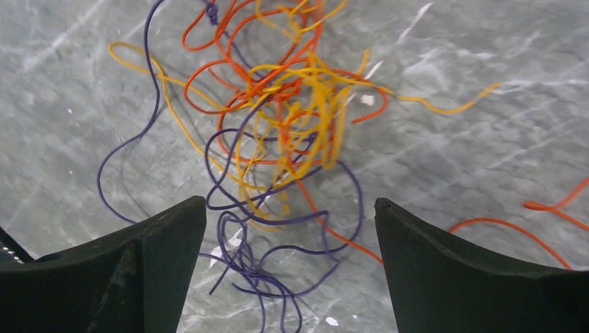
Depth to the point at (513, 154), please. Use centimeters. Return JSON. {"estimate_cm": 16.6}
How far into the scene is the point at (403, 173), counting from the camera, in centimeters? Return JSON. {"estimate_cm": 17.9}
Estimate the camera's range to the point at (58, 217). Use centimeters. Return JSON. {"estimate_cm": 23.5}
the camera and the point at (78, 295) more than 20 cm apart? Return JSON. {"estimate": false}
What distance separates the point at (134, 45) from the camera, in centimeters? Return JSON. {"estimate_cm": 20.5}
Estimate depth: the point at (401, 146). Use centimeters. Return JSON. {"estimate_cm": 17.8}
